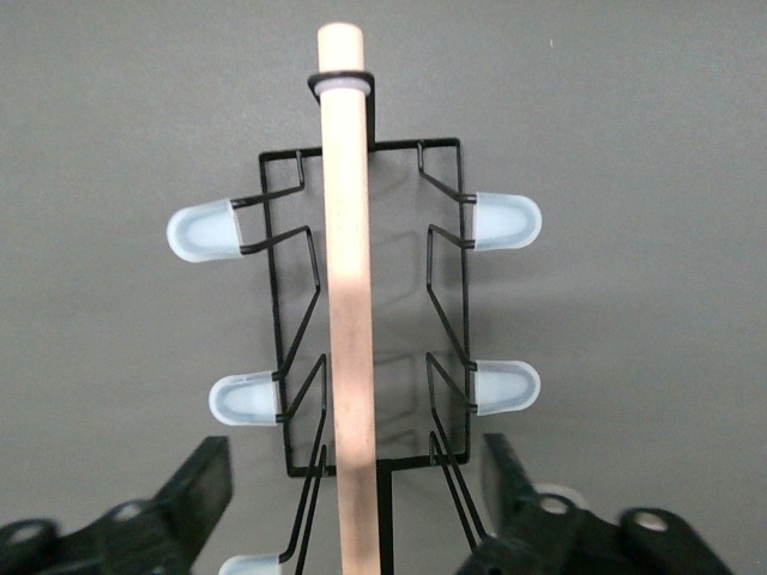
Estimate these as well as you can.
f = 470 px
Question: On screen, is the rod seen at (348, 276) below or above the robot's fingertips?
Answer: Above

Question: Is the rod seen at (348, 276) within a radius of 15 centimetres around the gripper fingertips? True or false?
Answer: True

